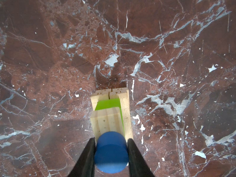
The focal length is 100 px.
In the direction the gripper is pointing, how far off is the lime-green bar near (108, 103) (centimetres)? I'd say 3.7 centimetres.
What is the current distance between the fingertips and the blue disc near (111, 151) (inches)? Close to 0.5 inches.
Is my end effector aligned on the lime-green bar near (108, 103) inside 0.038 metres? Yes.
